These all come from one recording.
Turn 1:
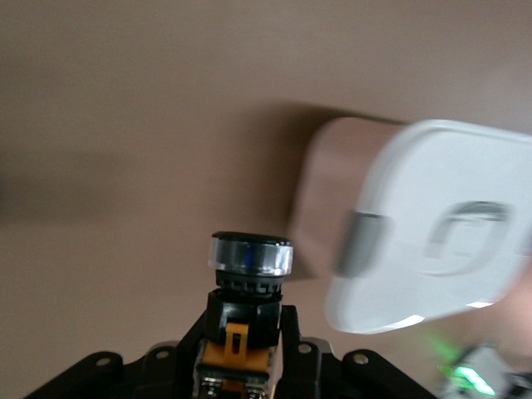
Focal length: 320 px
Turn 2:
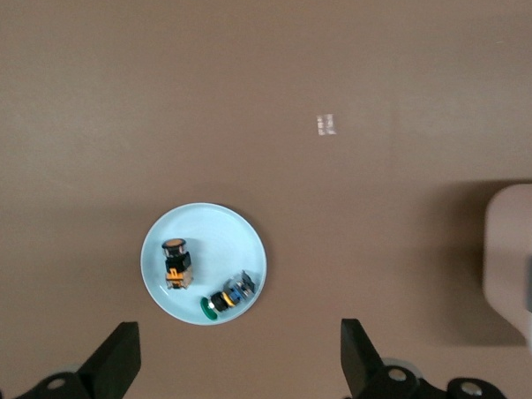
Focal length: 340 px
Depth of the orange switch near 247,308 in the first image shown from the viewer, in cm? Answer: 12.0 cm
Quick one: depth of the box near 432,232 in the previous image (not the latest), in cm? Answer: 34.7 cm
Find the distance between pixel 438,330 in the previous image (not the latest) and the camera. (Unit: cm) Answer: 79.7 cm
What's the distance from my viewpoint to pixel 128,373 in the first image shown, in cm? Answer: 10.9 cm
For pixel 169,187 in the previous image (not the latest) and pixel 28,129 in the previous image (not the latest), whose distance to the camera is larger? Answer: Pixel 169,187 in the previous image (not the latest)
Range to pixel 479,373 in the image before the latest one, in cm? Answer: 92.5 cm
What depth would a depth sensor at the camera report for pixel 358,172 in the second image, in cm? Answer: 49.3 cm
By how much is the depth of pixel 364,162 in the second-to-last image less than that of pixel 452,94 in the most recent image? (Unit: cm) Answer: 18.9 cm
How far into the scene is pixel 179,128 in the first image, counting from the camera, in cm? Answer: 32.8 cm
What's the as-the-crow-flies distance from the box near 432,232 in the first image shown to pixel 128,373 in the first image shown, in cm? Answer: 32.9 cm
